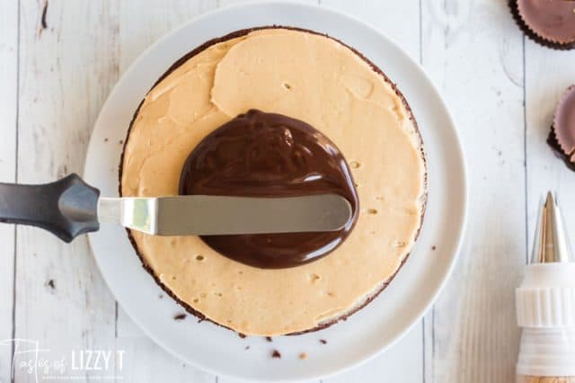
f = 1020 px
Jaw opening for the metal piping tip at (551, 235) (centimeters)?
1.4 centimeters.
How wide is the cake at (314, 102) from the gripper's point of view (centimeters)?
14.1 centimeters.
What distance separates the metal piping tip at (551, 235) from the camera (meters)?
0.511 meters.
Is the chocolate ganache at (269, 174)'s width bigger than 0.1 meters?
Nope.
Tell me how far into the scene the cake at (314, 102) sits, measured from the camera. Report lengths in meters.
0.468 meters.
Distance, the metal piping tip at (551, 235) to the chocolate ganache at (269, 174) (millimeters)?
153 millimeters.
